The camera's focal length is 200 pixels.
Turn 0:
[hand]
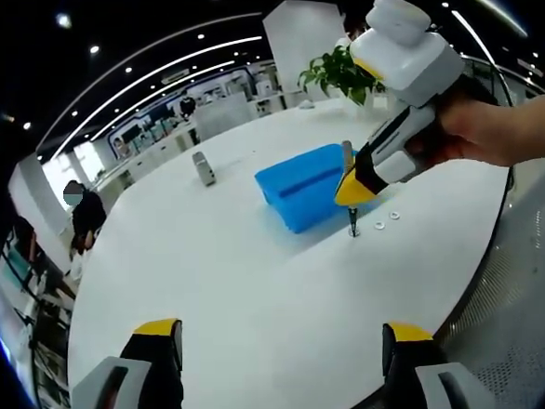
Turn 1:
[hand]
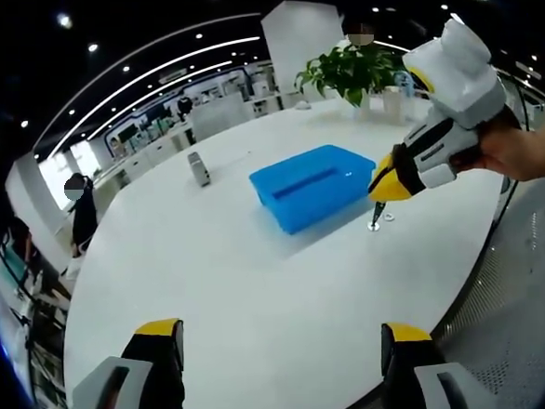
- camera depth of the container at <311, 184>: 347 mm.
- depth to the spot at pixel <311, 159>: 351 mm.
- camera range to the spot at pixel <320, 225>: 266 mm.
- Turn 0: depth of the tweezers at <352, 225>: 221 mm.
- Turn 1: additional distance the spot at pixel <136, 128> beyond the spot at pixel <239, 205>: 2854 mm.
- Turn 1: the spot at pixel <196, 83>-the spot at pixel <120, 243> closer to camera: The spot at pixel <120, 243>.
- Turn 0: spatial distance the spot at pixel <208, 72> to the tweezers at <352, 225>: 4663 mm.
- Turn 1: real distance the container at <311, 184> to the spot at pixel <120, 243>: 486 mm.
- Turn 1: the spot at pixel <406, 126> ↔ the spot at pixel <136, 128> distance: 4501 mm.
